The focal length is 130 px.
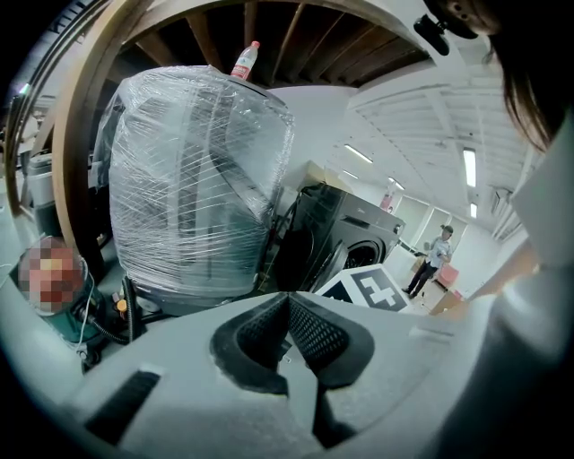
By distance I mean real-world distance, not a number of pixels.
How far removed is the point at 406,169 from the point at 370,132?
77.47 inches

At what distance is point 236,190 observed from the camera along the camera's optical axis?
1.305ft

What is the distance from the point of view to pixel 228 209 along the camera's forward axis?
1.334ft

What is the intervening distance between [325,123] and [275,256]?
6.128 feet

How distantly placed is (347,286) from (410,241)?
261.06 inches

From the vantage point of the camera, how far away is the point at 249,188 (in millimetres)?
423

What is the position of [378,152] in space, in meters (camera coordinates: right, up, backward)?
(2.717, 2.186, -3.325)

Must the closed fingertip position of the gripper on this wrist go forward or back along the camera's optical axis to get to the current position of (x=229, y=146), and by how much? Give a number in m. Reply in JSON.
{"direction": "forward", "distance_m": 0.226}

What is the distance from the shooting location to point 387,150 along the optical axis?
288.2 centimetres

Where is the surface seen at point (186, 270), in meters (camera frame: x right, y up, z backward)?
(-0.376, -0.167, -0.423)

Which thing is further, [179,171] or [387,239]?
[387,239]

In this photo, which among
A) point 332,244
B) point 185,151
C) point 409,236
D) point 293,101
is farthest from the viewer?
point 409,236

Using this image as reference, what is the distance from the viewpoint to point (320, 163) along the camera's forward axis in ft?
6.148

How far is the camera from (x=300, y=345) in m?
0.084

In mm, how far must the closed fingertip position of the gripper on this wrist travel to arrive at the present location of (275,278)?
1067

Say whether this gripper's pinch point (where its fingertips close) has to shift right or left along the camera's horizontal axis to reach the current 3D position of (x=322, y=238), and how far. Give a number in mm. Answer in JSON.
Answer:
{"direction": "right", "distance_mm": 160}

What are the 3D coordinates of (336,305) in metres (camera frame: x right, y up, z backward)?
(0.035, -0.056, -0.084)

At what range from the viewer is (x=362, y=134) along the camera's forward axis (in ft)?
9.136

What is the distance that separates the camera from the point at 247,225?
18.31 inches

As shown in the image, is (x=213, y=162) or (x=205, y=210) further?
(x=205, y=210)

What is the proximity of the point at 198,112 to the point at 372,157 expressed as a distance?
5.055 m

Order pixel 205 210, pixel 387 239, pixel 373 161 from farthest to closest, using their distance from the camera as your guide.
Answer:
pixel 373 161 > pixel 387 239 > pixel 205 210

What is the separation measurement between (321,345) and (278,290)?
40.36 inches

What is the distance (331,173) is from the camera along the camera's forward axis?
1.412 m

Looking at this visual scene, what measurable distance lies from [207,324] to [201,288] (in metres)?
0.558

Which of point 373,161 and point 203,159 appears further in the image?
point 373,161

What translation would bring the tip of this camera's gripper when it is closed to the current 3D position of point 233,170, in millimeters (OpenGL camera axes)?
(-167, 217, -262)
